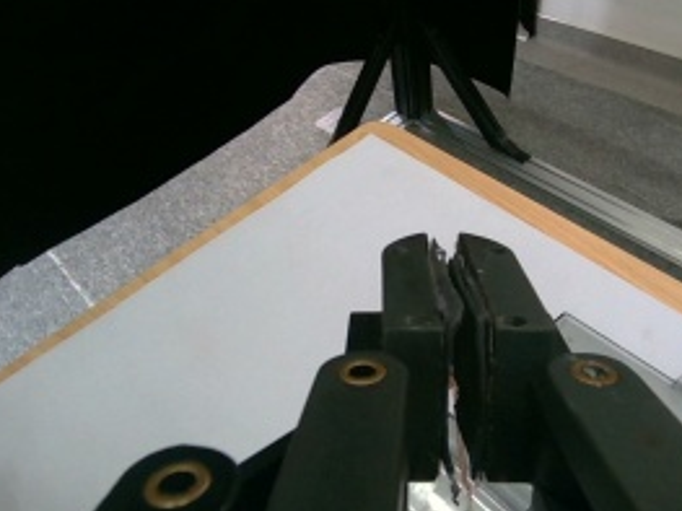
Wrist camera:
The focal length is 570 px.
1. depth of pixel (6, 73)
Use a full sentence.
From where the picture was taken, pixel (6, 73) is about 101.3 centimetres away.
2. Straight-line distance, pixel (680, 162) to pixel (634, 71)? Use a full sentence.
Taking depth into account, pixel (680, 162) and pixel (634, 71) are 41.5 centimetres apart.
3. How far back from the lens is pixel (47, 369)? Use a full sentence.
The distance from the camera to pixel (47, 369) is 43.8 centimetres.
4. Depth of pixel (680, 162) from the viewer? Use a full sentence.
Pixel (680, 162) sits 136.8 centimetres from the camera.
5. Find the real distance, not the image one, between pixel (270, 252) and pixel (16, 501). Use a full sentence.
The vector from pixel (270, 252) to pixel (16, 501) has a length of 23.8 centimetres.
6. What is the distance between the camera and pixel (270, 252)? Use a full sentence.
The distance between the lens and pixel (270, 252) is 47.7 centimetres.
